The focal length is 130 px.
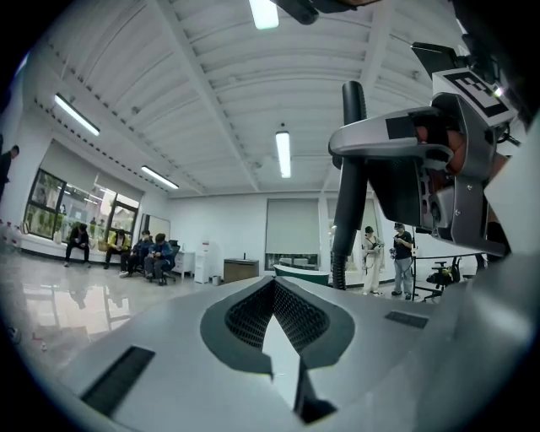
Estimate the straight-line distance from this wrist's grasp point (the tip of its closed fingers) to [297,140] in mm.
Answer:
2345

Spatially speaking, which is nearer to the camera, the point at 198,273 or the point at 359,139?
the point at 359,139

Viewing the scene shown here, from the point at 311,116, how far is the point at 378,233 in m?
3.506

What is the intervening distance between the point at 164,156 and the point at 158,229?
2.503 metres

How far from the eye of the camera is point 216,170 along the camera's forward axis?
285.9cm

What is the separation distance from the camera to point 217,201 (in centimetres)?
377.5

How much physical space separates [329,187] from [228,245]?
3.269m

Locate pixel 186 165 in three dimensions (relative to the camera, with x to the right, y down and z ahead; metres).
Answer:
(-2.032, -1.163, 2.610)

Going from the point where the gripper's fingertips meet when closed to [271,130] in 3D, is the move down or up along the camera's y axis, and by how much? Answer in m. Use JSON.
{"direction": "up", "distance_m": 1.391}

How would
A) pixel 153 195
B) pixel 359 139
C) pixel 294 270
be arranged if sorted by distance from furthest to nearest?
pixel 153 195, pixel 294 270, pixel 359 139

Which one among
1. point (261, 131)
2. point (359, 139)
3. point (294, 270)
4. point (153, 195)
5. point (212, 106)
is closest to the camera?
point (359, 139)

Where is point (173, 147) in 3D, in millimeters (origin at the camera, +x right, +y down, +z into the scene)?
(-1951, -1333, 1978)

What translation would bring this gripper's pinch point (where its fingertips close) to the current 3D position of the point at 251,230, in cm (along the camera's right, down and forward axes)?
(-55.9, 40.5, 336.3)

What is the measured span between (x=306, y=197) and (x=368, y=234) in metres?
1.913

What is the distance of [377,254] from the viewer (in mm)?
2195

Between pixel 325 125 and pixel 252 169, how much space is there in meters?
1.787

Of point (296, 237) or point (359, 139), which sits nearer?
point (359, 139)

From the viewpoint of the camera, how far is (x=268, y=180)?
10.911ft

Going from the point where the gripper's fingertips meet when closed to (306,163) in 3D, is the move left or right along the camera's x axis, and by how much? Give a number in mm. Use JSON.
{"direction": "right", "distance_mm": 745}

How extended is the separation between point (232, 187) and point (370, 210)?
13.846 feet

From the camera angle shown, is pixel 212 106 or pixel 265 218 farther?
pixel 265 218

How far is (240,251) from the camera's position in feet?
10.951

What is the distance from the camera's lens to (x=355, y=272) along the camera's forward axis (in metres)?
2.851

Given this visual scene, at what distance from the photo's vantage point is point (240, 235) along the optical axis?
11.326 feet

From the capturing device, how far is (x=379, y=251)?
220.2cm

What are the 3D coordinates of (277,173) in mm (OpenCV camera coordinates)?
(132, -1001, 3019)

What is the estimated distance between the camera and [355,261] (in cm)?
295.3
